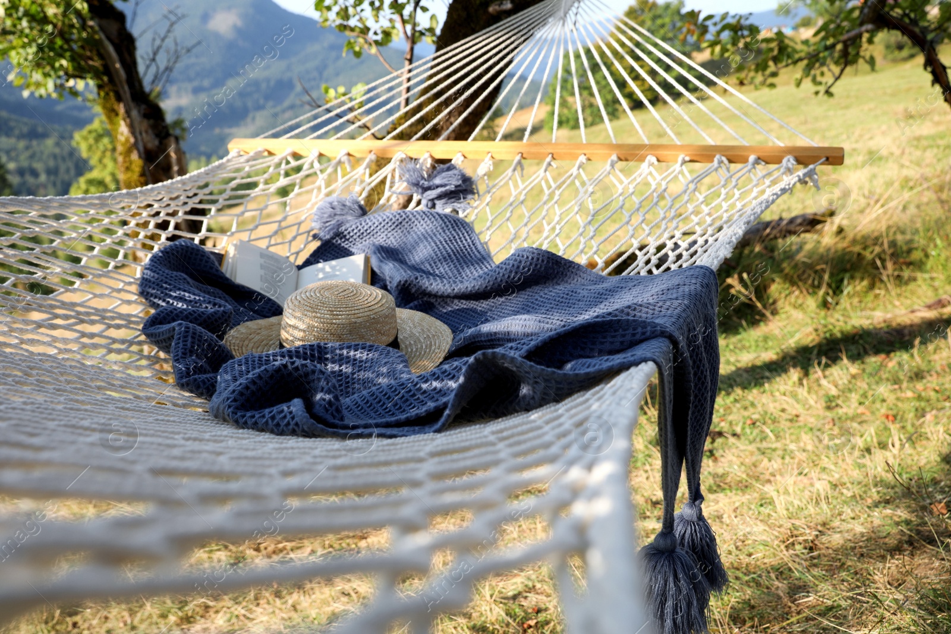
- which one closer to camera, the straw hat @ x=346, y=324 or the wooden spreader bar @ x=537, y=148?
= straw hat
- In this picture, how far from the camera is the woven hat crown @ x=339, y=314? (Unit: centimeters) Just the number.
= 126.6
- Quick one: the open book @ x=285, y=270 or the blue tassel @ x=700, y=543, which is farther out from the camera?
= open book
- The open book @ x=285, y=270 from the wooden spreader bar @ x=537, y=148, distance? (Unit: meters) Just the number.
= 0.563
